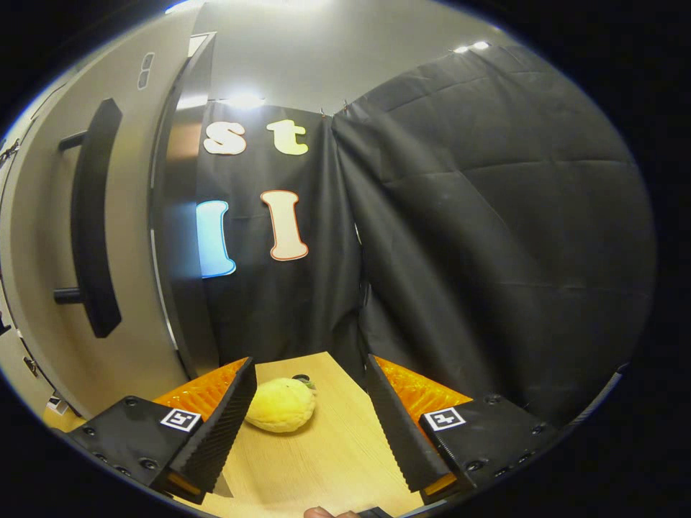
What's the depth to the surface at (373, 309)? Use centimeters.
98.5
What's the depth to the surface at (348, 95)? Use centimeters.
105.9
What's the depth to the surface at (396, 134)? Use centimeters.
77.7
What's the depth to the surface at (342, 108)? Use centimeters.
110.4
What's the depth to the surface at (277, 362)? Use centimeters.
75.6
